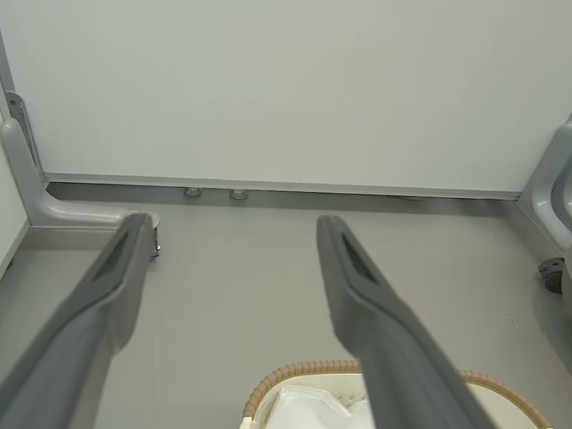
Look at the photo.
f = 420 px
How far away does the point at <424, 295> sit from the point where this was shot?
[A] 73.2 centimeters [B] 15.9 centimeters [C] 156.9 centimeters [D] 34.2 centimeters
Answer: A
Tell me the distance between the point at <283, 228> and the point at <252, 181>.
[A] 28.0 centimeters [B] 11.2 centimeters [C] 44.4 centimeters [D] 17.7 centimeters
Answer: B
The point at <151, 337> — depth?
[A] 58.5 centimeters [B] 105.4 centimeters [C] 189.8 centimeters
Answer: A
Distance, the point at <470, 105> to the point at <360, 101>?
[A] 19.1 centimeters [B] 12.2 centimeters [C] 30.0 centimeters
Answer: A
